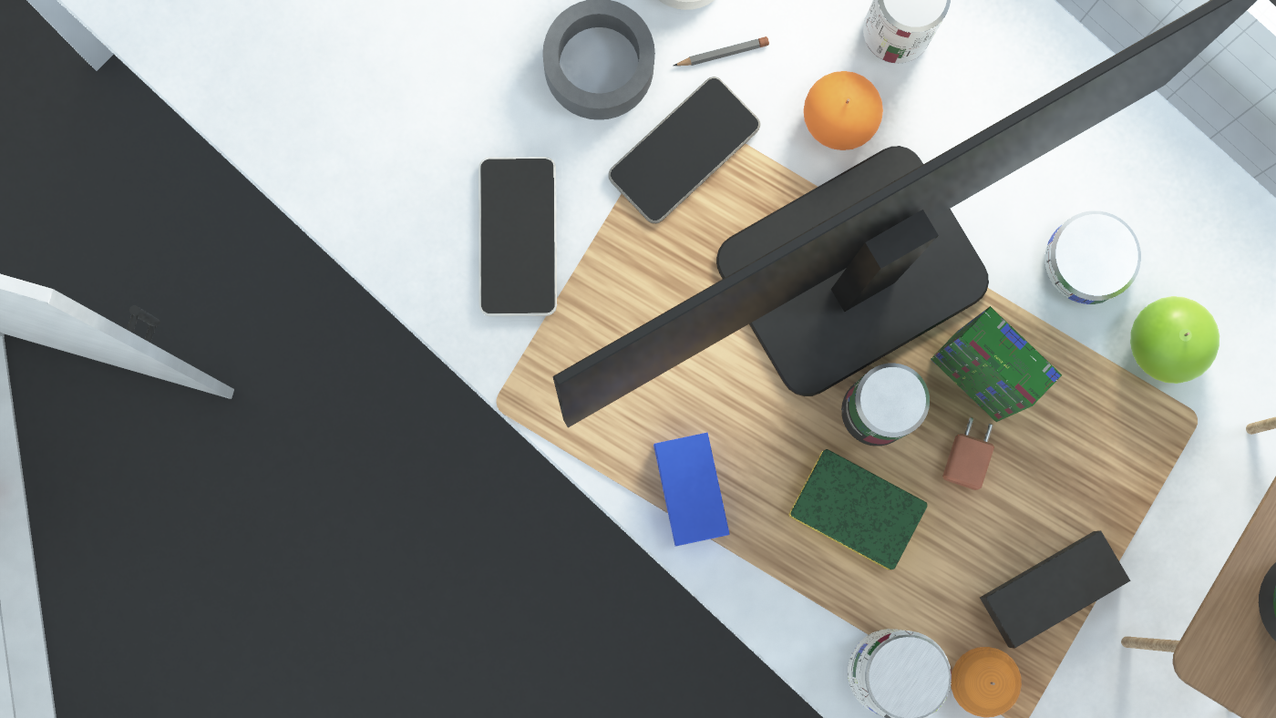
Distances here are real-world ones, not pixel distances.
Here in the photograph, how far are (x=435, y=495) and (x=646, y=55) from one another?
103.7cm

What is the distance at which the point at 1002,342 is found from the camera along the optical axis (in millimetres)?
1853

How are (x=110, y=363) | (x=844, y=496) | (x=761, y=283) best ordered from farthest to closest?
(x=110, y=363), (x=844, y=496), (x=761, y=283)

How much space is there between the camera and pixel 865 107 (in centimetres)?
198.8

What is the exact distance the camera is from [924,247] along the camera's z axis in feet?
5.891

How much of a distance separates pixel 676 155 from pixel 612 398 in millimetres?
296

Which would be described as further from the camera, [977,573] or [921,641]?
[977,573]

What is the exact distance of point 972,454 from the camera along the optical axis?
1.993m

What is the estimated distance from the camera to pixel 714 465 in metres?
1.985

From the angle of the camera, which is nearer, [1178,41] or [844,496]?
[1178,41]

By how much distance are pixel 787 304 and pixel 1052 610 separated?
372 mm

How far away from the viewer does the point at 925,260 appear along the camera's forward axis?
2.027 meters

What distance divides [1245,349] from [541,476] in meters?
1.124

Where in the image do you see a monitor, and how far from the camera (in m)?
(876, 241), 1.754 m

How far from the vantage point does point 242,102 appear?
6.714ft

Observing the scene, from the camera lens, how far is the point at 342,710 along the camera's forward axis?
285.8cm

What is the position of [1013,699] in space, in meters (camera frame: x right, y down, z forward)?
(0.339, 0.308, 1.945)

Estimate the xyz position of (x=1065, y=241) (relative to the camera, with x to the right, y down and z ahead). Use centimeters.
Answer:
(39.9, -10.9, 200.8)
